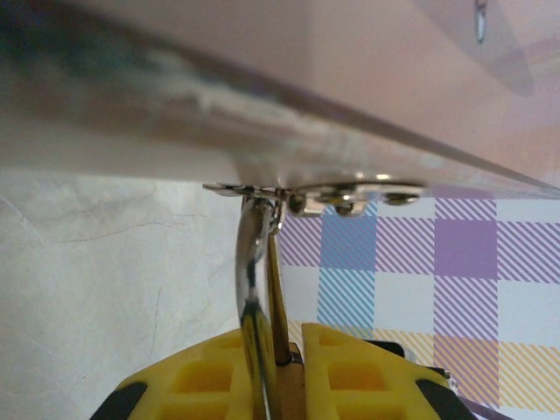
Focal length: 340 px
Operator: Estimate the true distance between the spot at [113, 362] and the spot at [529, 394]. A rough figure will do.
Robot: 562 millimetres
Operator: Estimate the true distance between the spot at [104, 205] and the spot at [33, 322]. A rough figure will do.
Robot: 62 millimetres
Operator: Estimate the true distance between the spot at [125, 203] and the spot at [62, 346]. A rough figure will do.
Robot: 77 millimetres
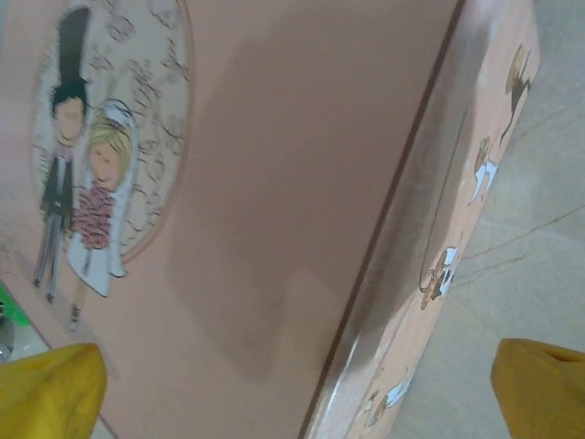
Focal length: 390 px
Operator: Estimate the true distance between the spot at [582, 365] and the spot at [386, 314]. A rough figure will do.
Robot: 39 millimetres
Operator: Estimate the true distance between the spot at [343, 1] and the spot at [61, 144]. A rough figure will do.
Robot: 133 millimetres
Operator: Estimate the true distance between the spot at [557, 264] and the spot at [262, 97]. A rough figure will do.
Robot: 113 millimetres
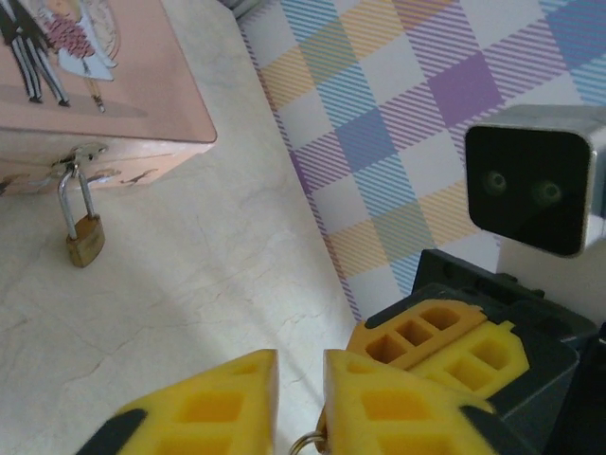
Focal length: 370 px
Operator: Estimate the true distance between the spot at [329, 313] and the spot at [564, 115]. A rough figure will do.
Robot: 490 millimetres
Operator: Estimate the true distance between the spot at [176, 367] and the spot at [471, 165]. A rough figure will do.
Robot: 272 millimetres
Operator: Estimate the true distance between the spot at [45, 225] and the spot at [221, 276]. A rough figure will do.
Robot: 173 millimetres
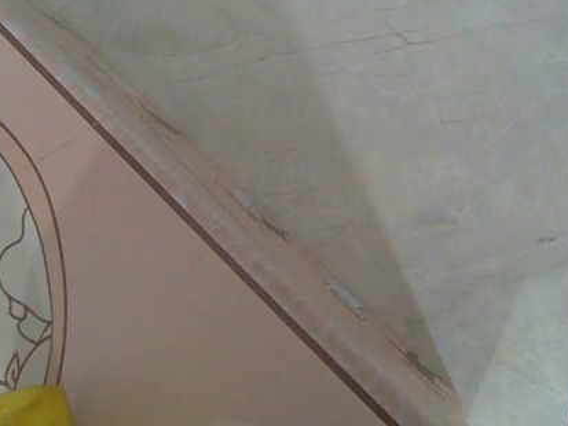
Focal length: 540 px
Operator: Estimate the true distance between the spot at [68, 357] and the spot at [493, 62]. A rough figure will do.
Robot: 147 millimetres
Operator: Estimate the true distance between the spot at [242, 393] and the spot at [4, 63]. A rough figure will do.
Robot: 78 millimetres
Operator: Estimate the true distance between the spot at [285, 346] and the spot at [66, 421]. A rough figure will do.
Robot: 41 millimetres
